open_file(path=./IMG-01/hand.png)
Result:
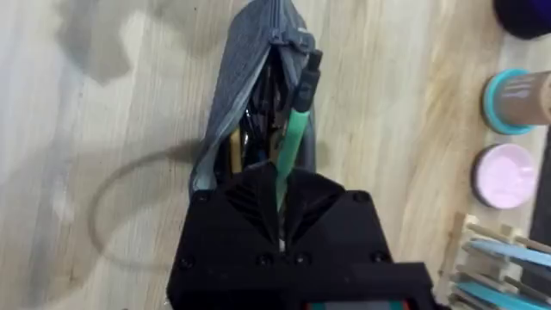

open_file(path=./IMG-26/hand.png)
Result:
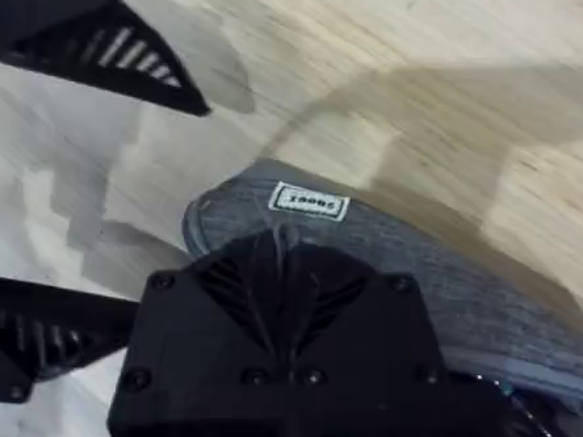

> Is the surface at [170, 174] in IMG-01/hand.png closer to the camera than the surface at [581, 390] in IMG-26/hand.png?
nope
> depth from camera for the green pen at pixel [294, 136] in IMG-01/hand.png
0.168 m
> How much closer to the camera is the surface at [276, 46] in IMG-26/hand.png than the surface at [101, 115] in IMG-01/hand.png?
0.045 m
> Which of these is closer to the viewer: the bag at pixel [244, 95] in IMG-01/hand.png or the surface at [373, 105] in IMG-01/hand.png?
the bag at pixel [244, 95] in IMG-01/hand.png
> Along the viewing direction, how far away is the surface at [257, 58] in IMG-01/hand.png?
0.252 m
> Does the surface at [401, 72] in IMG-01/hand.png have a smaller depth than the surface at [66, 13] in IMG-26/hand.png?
nope
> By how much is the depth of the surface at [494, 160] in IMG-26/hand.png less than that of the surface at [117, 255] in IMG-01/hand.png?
0.069 m
